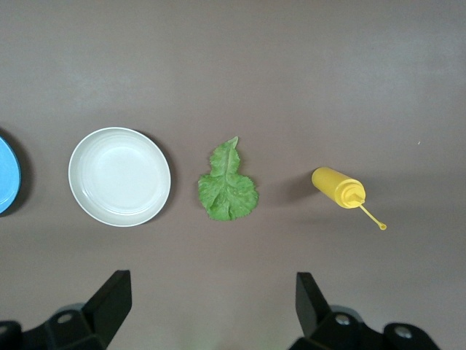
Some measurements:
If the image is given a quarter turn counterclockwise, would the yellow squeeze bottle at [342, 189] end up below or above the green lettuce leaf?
above
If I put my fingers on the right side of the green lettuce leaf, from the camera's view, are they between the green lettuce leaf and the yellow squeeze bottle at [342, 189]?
yes
